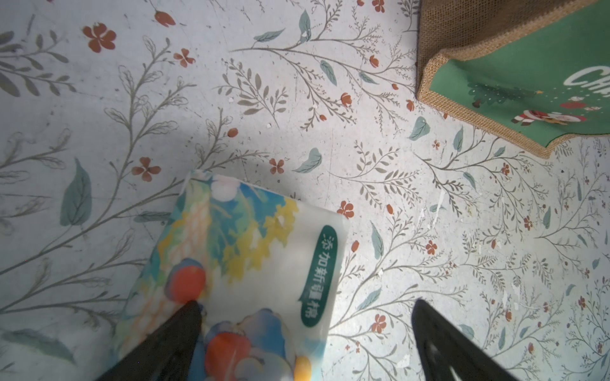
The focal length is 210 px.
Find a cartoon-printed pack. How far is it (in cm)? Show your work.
Location: (248, 249)
Edges: (148, 262), (331, 312)
Apparent span = sqrt((331 - 148)^2 + (312 - 262)^2) = 190 px
Real span ≈ 8.4 cm
Distance = focal length * real span / apparent span = 210 * 8.4 / 190 = 9.3 cm
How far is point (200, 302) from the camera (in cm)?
8.8
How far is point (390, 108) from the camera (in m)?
0.21
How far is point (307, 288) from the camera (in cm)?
10.3
